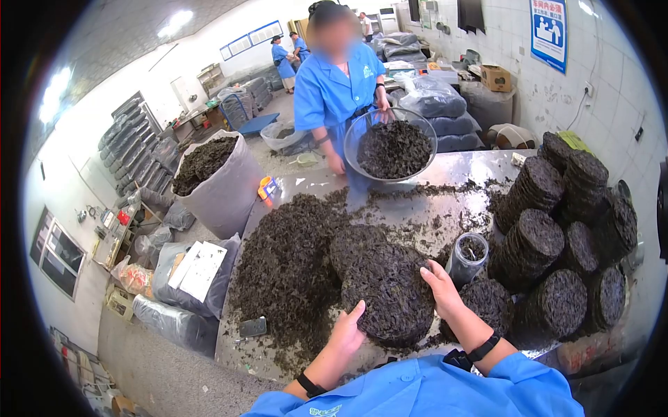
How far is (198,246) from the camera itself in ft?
3.08

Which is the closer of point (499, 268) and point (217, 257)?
point (499, 268)

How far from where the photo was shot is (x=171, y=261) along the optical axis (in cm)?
95.9

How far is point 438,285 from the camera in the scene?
14.21 inches

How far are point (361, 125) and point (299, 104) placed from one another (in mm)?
339

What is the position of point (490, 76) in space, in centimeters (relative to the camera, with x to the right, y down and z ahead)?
(132.9, -125.2, 138.9)

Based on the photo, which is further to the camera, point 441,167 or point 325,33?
point 441,167

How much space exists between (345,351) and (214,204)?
107.7 cm

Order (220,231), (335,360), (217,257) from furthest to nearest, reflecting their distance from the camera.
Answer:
(220,231), (217,257), (335,360)

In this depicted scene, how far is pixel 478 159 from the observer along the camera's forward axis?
108.3 cm

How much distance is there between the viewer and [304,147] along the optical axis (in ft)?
8.47

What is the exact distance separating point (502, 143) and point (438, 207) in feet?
3.47

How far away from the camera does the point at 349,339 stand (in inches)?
14.46

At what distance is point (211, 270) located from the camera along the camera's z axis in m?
0.85

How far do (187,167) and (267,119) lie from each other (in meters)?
2.90

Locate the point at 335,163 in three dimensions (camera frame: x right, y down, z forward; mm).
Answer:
(-71, -249, 1152)

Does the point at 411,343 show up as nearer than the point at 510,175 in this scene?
Yes

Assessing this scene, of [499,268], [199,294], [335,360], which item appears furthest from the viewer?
[199,294]

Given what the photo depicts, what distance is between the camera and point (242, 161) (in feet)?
3.52

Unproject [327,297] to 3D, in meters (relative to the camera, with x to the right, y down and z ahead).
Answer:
(-0.080, 0.337, 0.762)

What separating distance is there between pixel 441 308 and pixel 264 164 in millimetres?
2824

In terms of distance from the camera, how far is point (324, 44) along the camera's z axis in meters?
0.72

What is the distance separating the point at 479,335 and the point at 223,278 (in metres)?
1.08
